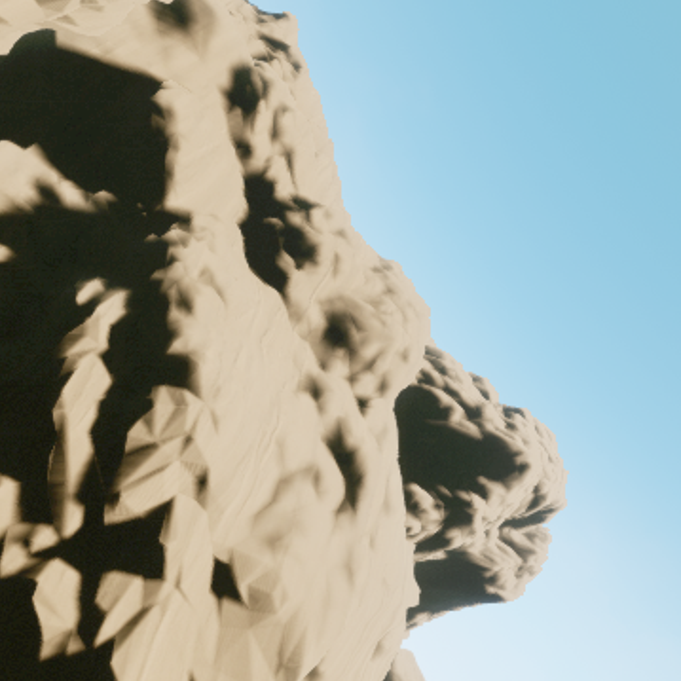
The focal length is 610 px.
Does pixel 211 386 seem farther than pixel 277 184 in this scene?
No

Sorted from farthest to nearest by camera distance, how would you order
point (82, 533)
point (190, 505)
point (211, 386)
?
point (211, 386) > point (190, 505) > point (82, 533)

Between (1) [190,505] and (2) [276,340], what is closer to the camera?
(1) [190,505]

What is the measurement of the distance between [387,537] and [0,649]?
14260 mm

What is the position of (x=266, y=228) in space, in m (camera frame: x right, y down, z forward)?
(-3.63, -5.82, 33.21)

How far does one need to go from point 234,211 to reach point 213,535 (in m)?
16.9

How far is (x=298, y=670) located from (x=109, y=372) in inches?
458

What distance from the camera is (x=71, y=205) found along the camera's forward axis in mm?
25337

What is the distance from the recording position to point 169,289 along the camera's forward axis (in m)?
24.1

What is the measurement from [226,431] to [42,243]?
9414mm

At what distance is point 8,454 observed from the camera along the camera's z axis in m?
18.5

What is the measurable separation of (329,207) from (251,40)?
1666 centimetres

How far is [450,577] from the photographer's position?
169 feet

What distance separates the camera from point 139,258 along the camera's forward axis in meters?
25.2

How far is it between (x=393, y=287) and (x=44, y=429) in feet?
74.2

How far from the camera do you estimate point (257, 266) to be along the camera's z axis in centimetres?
3146

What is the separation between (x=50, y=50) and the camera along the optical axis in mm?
28784

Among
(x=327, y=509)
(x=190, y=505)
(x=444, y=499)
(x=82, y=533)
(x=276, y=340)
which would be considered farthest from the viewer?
(x=444, y=499)

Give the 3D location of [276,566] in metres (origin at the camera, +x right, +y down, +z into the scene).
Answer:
(-2.13, 7.96, 21.62)

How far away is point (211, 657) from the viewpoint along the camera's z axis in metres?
19.1

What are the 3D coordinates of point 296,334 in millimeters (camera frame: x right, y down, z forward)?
(-1944, -220, 30684)

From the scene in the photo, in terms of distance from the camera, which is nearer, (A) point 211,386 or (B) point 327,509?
(A) point 211,386

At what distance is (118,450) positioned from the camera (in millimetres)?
19671
